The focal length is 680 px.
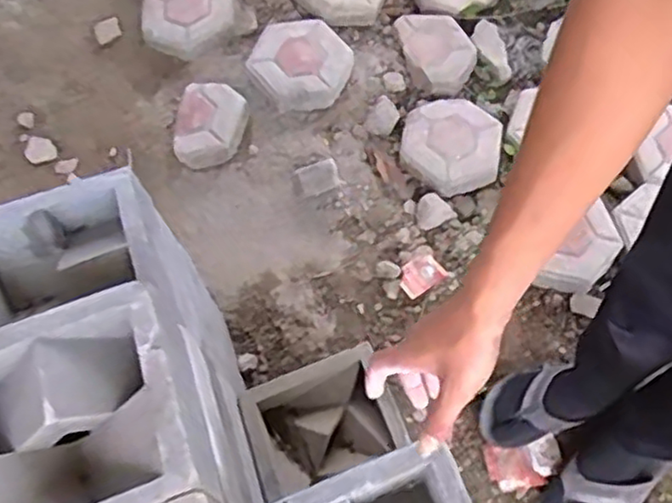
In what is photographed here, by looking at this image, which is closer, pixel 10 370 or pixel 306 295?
pixel 10 370

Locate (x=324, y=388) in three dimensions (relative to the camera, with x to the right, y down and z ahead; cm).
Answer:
(-1.2, 19.8, 102.9)

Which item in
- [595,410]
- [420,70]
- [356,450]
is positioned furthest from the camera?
[420,70]

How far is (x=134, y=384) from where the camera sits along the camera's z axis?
666mm

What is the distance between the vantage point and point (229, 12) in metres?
1.494

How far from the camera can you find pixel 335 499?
63.8 cm

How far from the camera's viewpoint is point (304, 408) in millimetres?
1030

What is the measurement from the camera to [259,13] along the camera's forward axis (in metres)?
1.535

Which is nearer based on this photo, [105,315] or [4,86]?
[105,315]

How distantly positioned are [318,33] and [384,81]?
178 mm

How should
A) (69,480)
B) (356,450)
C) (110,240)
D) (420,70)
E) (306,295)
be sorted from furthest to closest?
(420,70) → (306,295) → (356,450) → (110,240) → (69,480)

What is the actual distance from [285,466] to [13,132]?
905 millimetres

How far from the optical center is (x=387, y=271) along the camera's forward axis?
1.271m

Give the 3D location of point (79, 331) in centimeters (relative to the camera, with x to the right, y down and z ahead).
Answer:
(-22.6, 6.9, 65.0)

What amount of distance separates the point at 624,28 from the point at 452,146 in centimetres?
98.0

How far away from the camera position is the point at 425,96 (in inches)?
56.25

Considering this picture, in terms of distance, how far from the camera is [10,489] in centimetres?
61.0

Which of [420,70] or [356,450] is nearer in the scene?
[356,450]

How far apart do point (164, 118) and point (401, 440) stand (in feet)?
2.805

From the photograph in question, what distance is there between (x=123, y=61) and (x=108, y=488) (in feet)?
3.653

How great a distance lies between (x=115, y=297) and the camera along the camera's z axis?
64.5 cm

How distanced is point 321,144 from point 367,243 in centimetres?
23.0

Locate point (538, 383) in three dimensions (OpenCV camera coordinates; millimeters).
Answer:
(340, 217, 1121)
